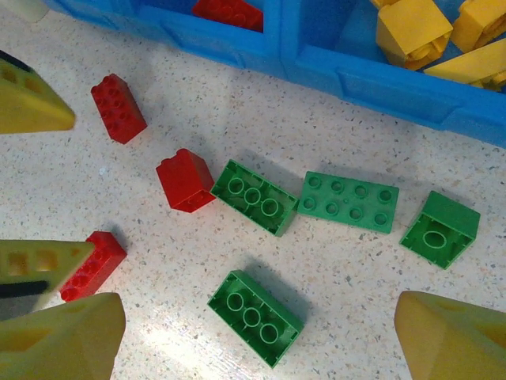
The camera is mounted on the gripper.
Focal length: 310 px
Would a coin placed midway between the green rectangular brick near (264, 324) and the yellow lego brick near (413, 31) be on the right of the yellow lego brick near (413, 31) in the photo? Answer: No
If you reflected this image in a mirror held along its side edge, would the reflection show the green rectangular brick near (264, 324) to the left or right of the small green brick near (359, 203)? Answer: Right
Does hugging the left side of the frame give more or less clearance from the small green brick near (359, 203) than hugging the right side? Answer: More
